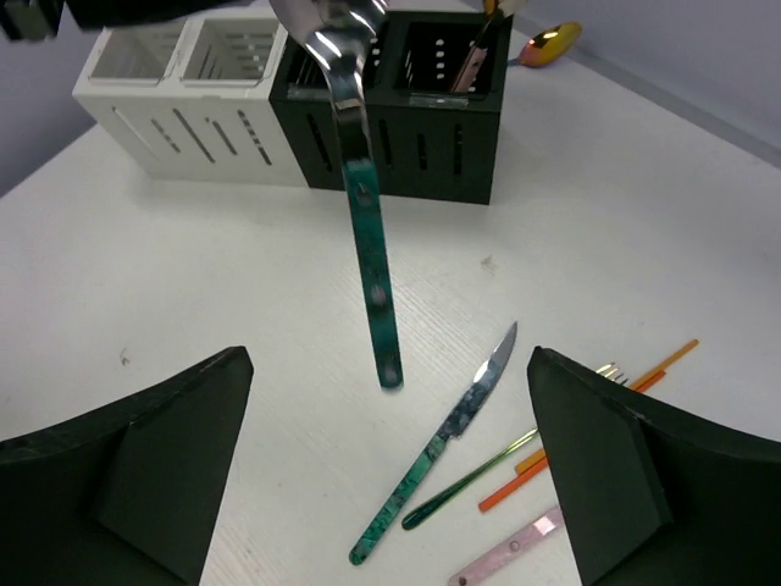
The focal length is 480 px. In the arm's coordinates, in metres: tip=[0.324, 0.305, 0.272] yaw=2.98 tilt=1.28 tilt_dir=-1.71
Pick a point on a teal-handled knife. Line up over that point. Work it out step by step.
Teal-handled knife: at (492, 369)
Where the gripper would land: (424, 451)
Offset right in the picture ≈ 0.060 m
Offset up in the picture ≈ 0.066 m
Picture right, in the arm's axes = (cos(yaw), sin(yaw)) = (cos(2.98), sin(2.98)) = (-0.987, 0.161)
Picture up, in the arm's axes = (-sin(yaw), cos(yaw)) = (-0.161, -0.987)
Move = offset right × picture right + offset up × picture up = 0.060 × (-0.987, 0.161) + 0.066 × (-0.161, -0.987) = (-0.070, -0.055) m
Target = tip + move = (0.324, 0.305) + (-0.070, -0.055) = (0.254, 0.250) m
Length of the move = √((-0.070)² + (-0.055)²) = 0.089 m
Lined up to begin with (within 0.02 m)? 0.089 ≥ 0.02, so no
